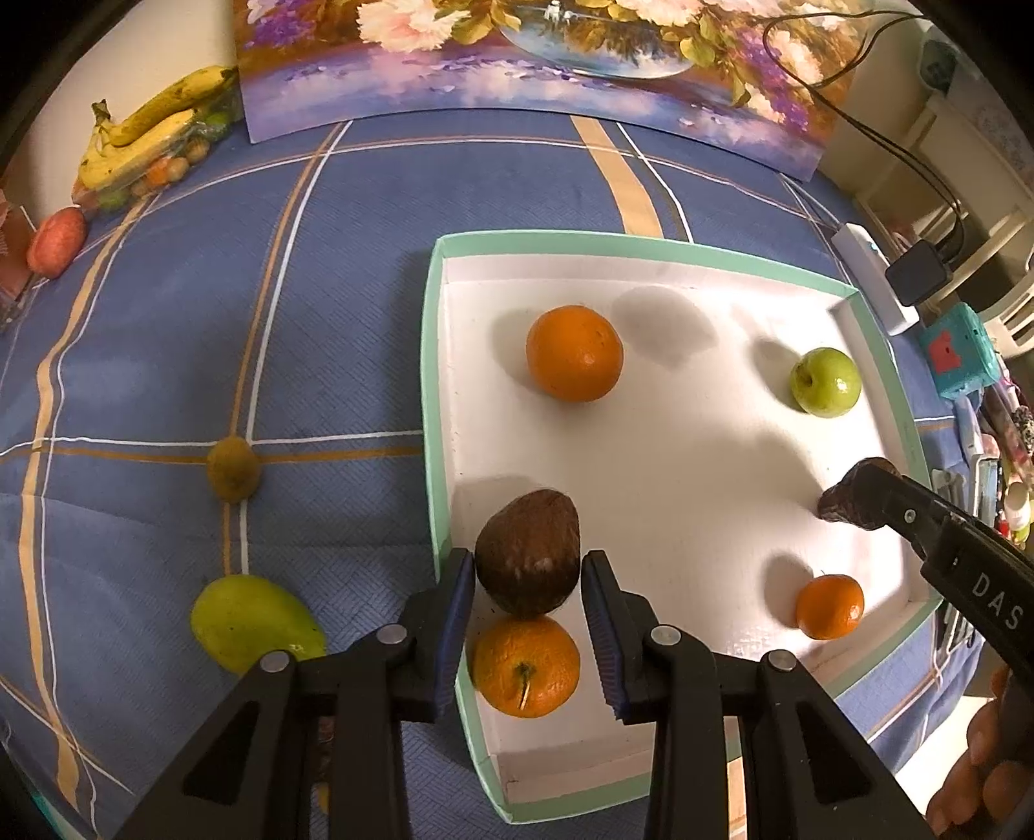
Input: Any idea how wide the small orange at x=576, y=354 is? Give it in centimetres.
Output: 3.7 centimetres
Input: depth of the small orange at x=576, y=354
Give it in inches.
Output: 5.5 inches
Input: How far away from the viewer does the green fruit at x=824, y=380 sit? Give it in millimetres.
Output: 156 millimetres
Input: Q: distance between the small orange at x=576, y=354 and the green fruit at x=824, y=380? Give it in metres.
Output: 0.134 metres
